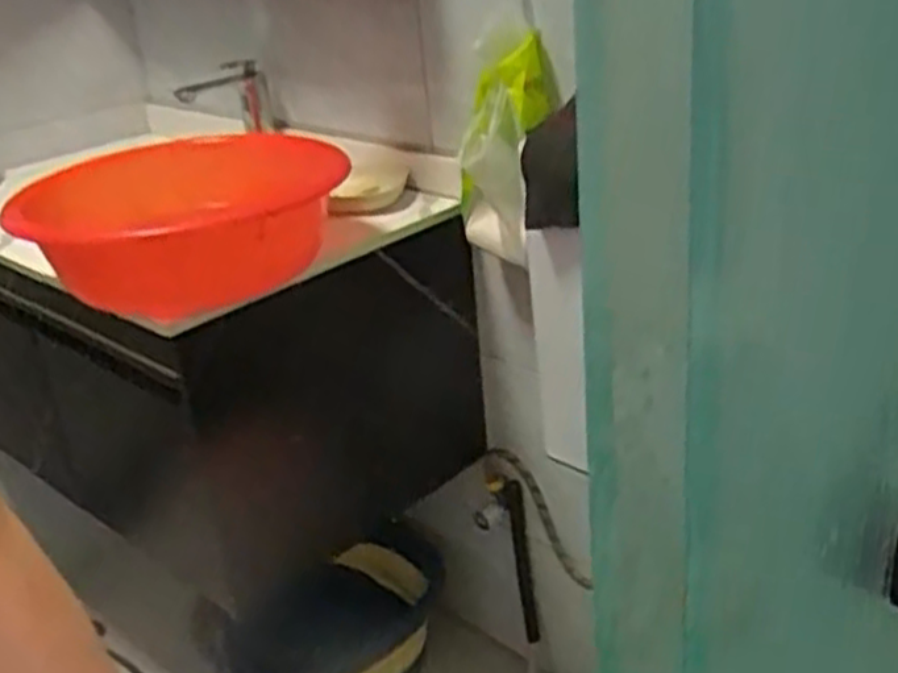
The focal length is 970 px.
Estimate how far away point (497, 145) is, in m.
0.991
